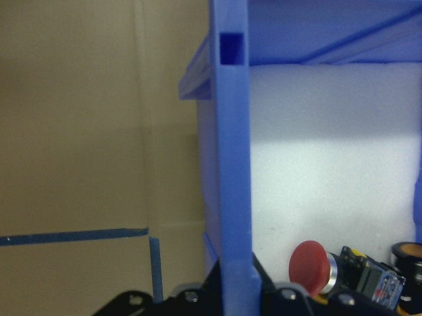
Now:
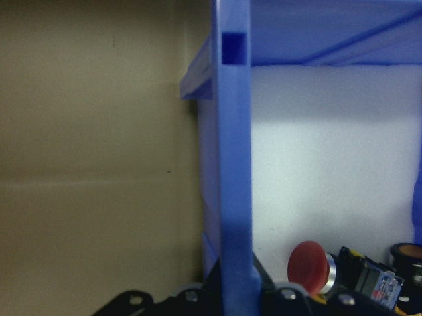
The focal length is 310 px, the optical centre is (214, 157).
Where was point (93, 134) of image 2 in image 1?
out of view
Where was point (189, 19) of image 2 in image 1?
out of view
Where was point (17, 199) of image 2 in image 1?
out of view
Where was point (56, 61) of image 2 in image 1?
out of view
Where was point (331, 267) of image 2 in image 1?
moved
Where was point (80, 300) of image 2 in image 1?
[53, 92]
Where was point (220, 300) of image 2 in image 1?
on the gripper
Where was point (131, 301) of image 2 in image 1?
on the gripper
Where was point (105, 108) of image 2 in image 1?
out of view
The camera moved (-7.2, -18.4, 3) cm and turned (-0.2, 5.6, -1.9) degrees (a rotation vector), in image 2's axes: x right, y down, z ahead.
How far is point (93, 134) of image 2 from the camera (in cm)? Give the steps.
Match in image 1: out of view, so can't triangulate
Estimated depth ≈ 23.9 cm
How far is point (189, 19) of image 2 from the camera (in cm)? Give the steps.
Match in image 1: out of view, so can't triangulate
Estimated depth ≈ 24.6 cm
